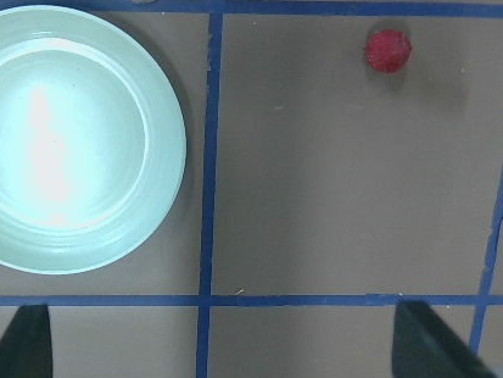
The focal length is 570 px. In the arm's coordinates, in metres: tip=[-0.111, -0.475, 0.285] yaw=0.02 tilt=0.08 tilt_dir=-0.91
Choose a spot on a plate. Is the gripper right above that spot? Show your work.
Plate: at (50, 142)
Spot straight below the gripper: (186, 132)
Gap right in the picture ~ -0.101 m
Gap up in the picture ~ -0.006 m
Picture right, in the arm's axes = (cos(yaw), sin(yaw)) = (cos(0.02), sin(0.02)) = (1.000, 0.020)
Picture up, in the arm's axes = (-sin(yaw), cos(yaw)) = (-0.020, 1.000)
Move = gap right * picture right + gap up * picture up = -0.101 * (1.000, 0.020) + (-0.006) * (-0.020, 1.000) = (-0.101, -0.008) m
Target = tip + move = (-0.111, -0.475) + (-0.101, -0.008) = (-0.212, -0.483) m
Length of the move = sqrt((-0.101)**2 + (-0.008)**2) = 0.101 m
Lined up (within 0.02 m)? 0.101 >= 0.02, so no
